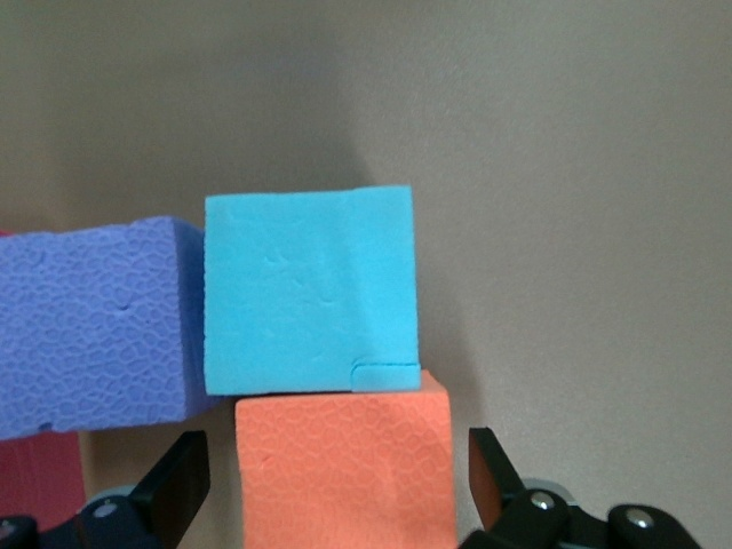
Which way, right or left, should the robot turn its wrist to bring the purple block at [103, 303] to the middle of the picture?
left

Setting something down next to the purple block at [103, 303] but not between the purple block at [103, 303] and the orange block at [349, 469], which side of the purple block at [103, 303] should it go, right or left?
left

